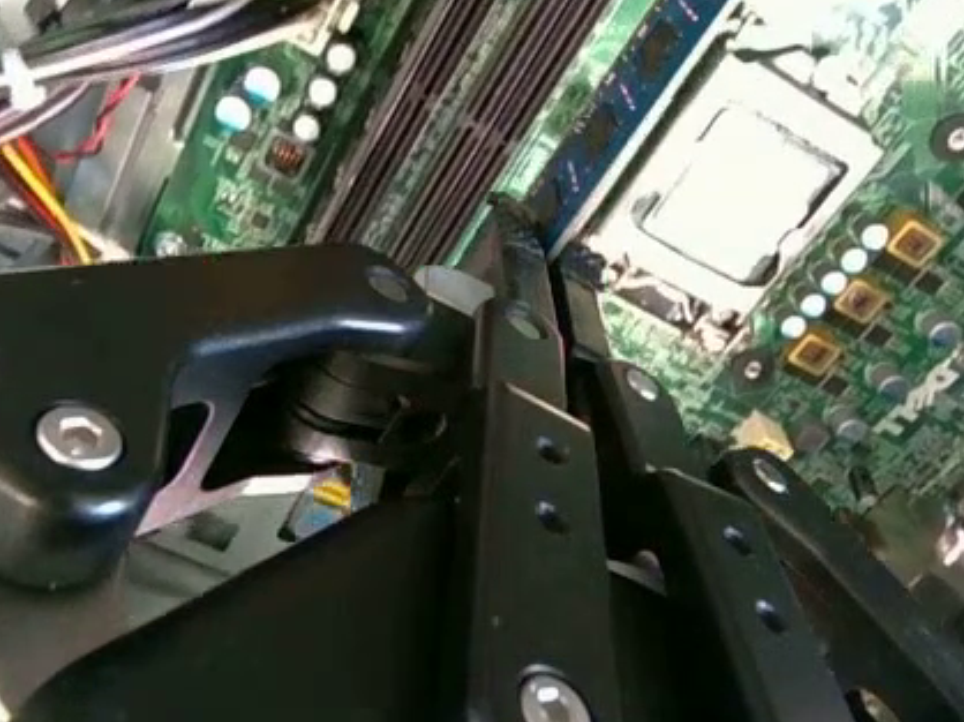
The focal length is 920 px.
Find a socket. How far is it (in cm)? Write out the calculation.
Location: (739, 192)
Endpoints: (651, 289), (785, 78)
Apparent size = √((785 − 651)² + (289 − 78)²) = 250 px
True size ≈ 5.7 cm
Distance = focal length × true size ÷ apparent size = 920 × 5.7 ÷ 250 = 21.0 cm
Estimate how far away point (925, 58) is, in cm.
19.8
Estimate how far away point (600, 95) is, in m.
0.17
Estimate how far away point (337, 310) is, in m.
0.10
